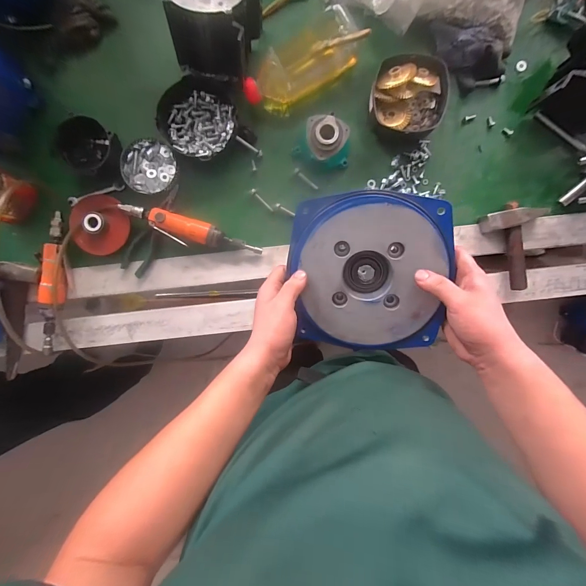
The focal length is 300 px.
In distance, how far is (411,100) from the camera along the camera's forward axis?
56.0cm

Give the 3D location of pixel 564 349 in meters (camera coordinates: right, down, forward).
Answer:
(1.256, 0.261, 1.400)

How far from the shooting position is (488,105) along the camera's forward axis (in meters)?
0.59

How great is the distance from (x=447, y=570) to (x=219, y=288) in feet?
3.95

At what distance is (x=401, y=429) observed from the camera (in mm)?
284

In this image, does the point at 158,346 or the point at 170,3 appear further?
the point at 158,346

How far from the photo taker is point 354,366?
0.40 metres

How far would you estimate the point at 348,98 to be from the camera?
609 millimetres

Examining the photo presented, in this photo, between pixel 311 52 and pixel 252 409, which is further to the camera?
pixel 311 52

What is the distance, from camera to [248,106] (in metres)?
0.56

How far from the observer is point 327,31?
0.57 metres

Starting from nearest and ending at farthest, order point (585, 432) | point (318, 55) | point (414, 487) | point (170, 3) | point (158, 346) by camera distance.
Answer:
point (414, 487)
point (585, 432)
point (170, 3)
point (318, 55)
point (158, 346)

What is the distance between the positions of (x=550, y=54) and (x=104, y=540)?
3.372ft

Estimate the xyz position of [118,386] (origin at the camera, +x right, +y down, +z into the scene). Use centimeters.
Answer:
(-65.8, 35.3, 114.3)

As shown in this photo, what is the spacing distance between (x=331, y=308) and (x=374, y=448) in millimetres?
179

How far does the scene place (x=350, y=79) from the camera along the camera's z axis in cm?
60.1

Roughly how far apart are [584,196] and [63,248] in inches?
38.95

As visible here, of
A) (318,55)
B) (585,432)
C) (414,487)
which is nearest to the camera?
(414,487)

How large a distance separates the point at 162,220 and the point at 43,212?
24.7 centimetres

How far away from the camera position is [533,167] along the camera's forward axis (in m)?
0.61

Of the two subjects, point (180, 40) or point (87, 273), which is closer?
point (180, 40)

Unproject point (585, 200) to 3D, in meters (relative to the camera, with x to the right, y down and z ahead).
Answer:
(0.526, -0.167, 0.546)

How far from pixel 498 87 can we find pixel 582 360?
1.37m
